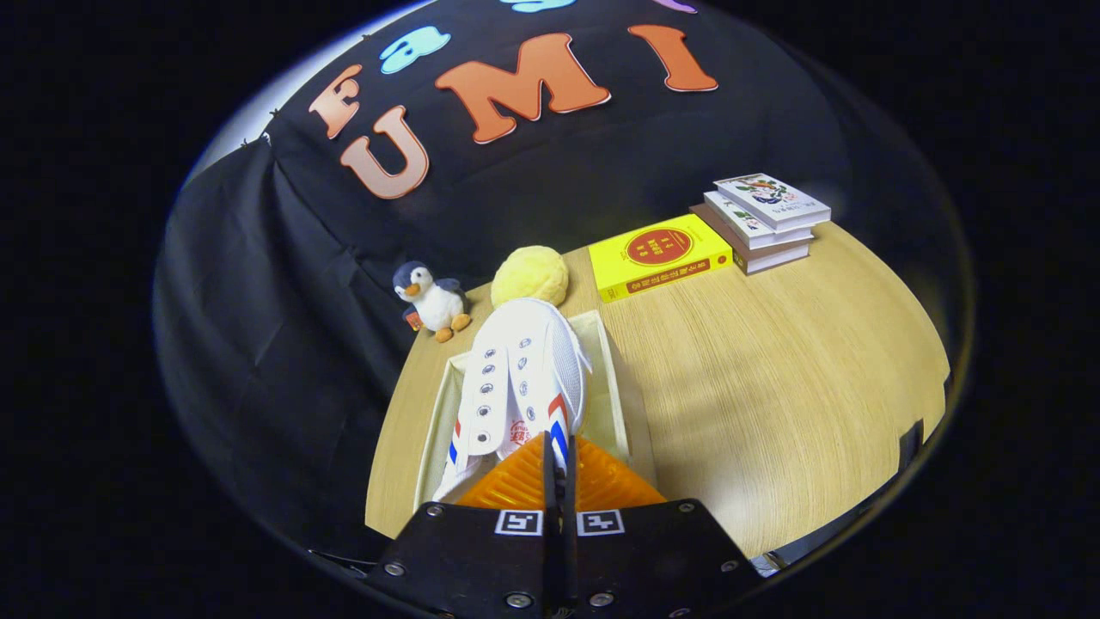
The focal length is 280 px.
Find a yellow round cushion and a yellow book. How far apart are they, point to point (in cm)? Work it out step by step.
Yellow round cushion: pixel (530, 274), depth ≈ 51.1 cm
Yellow book: pixel (657, 254), depth ≈ 50.7 cm
Gap in the image plane ≈ 24.7 cm
Depth gap = 51.1 - 50.7 = 0.4 cm
Straight-line distance = √(gap in the image plane² + depth gap²) = √(24.7² + 0.4²) = 24.7 cm
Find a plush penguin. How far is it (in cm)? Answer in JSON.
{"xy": [432, 302], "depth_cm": 62.7}
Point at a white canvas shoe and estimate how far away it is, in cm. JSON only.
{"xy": [523, 370], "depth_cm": 16.5}
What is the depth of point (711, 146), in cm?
52.5
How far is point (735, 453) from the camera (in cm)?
23.6
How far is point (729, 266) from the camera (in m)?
0.458
